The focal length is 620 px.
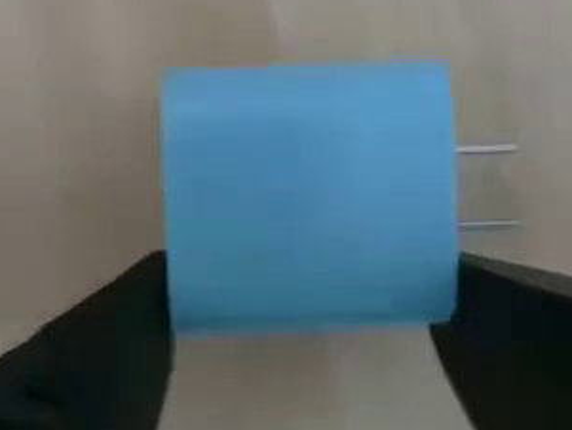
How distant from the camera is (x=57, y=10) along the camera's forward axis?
108 millimetres

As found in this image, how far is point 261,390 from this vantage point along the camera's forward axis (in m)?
0.121

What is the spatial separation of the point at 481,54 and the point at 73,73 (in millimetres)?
77

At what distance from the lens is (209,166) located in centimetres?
9.0

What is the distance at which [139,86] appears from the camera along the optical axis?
0.112 meters

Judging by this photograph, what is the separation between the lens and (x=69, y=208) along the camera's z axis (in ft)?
0.369

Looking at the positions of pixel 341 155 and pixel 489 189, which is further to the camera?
pixel 489 189

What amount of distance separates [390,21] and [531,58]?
2.9 cm

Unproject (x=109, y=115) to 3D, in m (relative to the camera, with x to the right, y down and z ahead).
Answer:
(-0.033, -0.018, 0.112)

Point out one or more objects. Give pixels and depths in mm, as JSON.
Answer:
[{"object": "small light-blue charger block", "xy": [306, 195], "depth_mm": 92}]

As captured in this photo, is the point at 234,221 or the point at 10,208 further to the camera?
the point at 10,208

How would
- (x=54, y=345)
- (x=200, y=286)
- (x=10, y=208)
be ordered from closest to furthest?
(x=54, y=345) → (x=200, y=286) → (x=10, y=208)

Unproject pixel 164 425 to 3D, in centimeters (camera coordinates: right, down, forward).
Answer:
(-2.3, 4.0, 11.9)

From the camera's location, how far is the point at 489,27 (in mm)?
120

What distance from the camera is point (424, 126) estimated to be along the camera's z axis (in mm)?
93

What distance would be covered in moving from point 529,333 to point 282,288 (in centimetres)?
3.3

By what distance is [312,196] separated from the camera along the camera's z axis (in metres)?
0.092

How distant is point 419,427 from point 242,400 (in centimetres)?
3.5
